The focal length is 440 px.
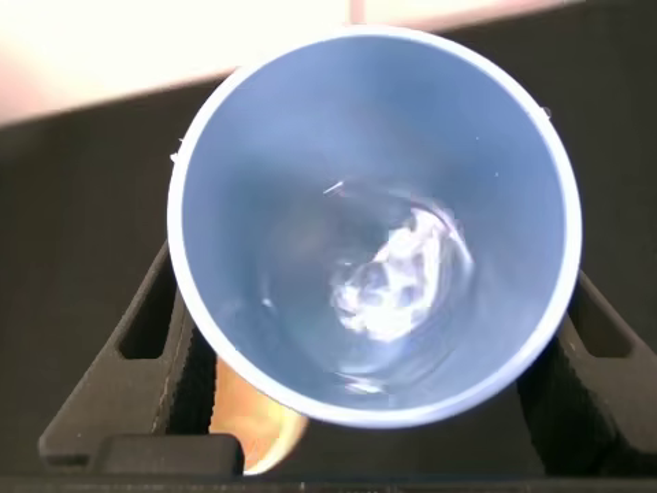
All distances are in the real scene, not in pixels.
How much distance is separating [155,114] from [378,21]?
0.755ft

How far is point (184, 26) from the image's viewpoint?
0.382m

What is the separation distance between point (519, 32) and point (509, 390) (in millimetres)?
304

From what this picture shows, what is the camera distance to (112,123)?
0.413 meters

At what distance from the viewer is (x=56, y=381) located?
33.8cm

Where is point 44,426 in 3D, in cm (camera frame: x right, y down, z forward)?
(-21.7, 13.7, 32.8)

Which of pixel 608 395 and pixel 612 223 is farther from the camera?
pixel 612 223

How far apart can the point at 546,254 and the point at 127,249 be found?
355mm

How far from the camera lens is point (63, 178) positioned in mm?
398

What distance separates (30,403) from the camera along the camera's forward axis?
0.335m

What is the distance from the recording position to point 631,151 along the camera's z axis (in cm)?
34.9

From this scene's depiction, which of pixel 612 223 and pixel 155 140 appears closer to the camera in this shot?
pixel 612 223

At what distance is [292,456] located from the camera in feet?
1.006

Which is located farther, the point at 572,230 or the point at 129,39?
the point at 129,39

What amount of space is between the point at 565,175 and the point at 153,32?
398 mm

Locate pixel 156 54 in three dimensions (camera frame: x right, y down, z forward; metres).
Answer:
(-0.158, -0.177, 0.399)

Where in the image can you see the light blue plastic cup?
[374,226]

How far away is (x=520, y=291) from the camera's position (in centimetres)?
8.9
